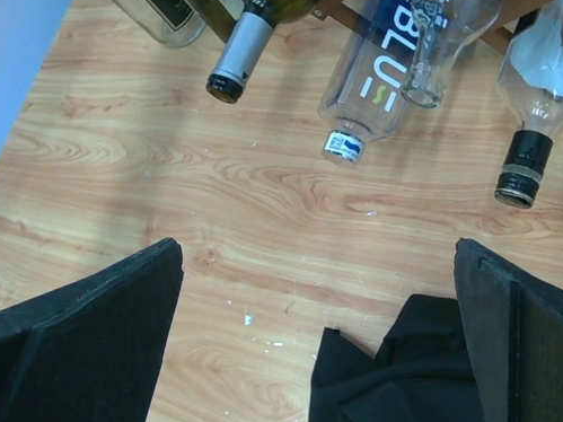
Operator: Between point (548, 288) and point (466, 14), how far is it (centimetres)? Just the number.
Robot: 27.3
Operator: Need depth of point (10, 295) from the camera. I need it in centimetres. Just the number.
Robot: 64.4
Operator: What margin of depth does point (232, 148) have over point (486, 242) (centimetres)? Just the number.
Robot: 15.5
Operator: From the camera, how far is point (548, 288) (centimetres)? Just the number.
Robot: 9.8
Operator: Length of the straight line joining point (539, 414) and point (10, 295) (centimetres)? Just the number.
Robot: 68.0
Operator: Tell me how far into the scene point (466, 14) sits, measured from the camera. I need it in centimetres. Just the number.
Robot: 31.4
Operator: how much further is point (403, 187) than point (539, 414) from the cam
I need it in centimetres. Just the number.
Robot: 37.3
